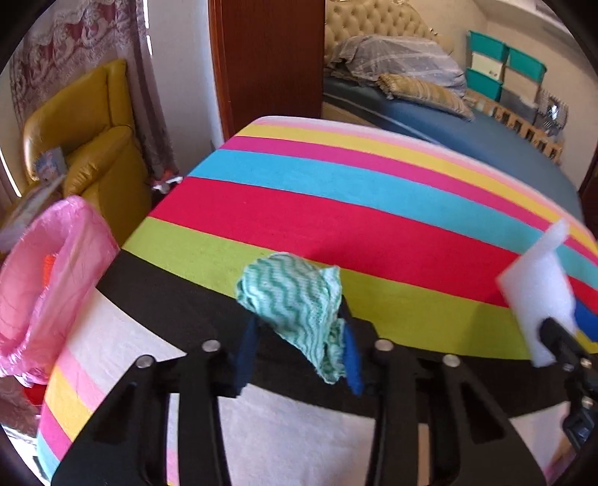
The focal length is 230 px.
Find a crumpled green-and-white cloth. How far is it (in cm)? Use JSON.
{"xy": [295, 299], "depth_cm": 10.0}
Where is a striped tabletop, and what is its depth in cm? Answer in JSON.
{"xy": [336, 209], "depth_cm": 18.6}
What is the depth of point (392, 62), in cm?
107.1
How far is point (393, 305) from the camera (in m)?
0.130
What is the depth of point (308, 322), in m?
0.099
